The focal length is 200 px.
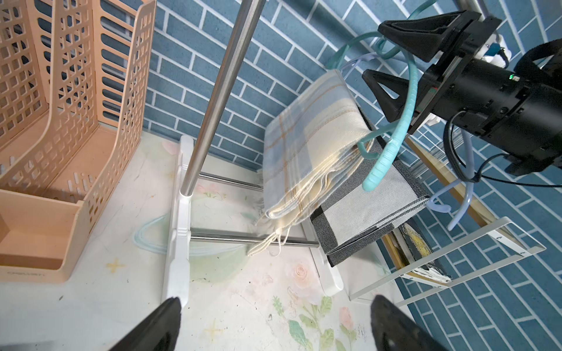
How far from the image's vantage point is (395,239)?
1.599 ft

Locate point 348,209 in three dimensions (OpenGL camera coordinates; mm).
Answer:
(166, -48, -443)

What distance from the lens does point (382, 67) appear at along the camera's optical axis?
49.3 centimetres

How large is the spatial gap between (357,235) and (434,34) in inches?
13.49

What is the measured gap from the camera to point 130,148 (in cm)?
40.7

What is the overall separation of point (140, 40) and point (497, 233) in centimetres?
65.5

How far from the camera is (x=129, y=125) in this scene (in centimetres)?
36.3

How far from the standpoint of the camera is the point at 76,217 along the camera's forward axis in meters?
0.243

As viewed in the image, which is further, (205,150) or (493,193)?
(493,193)

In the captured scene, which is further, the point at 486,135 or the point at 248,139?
the point at 248,139

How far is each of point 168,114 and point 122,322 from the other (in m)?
0.414

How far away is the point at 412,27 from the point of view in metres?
0.213

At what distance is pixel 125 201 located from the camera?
1.232ft

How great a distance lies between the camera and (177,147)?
0.529 meters

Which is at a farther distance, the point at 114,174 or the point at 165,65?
the point at 165,65

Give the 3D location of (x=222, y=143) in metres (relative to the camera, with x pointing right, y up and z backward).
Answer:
(-0.159, 0.123, -0.590)

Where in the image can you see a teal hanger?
[392,145]

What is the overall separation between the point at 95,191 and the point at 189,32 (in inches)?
12.64

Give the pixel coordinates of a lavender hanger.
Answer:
[444,208]
